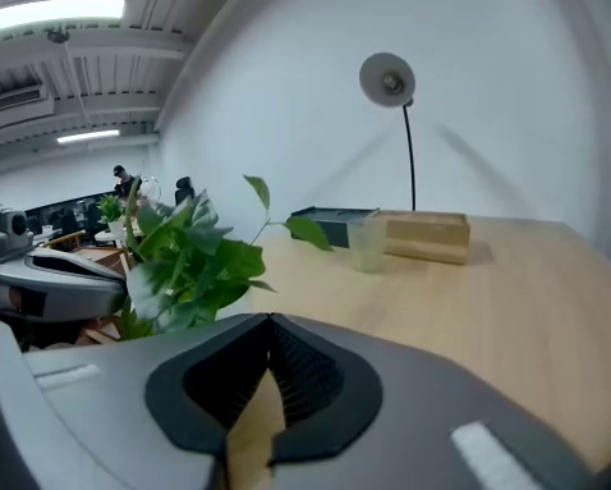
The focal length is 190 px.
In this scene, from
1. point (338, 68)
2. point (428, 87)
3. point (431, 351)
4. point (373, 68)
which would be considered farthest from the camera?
point (338, 68)

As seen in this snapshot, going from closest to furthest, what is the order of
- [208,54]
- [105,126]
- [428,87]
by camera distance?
[428,87] < [208,54] < [105,126]

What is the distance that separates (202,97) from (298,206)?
5.275 ft

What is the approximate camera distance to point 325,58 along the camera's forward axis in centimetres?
71.6

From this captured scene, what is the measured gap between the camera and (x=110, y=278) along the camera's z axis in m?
0.10

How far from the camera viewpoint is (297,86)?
87.0cm

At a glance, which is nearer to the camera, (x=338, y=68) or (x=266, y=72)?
(x=338, y=68)

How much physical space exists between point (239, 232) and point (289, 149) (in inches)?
37.93

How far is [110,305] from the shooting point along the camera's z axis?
0.09 m

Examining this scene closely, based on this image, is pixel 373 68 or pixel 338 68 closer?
pixel 373 68

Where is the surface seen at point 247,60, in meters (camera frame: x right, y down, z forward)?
(-0.364, -1.307, 0.972)

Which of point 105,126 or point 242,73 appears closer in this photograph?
point 242,73

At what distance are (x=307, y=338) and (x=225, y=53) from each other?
6.485ft

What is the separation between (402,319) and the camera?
0.24m

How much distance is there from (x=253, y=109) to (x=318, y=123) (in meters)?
0.57

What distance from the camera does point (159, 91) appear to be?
6.490ft

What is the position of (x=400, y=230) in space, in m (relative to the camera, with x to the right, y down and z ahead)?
(0.197, -0.026, 0.389)

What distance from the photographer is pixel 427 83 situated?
551mm

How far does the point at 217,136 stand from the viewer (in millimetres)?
1479

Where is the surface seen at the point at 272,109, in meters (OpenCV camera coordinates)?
(-0.180, -0.846, 1.022)

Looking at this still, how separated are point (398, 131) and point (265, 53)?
3.276 ft

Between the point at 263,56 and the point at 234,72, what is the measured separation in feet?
1.18

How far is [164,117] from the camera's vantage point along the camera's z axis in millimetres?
2286
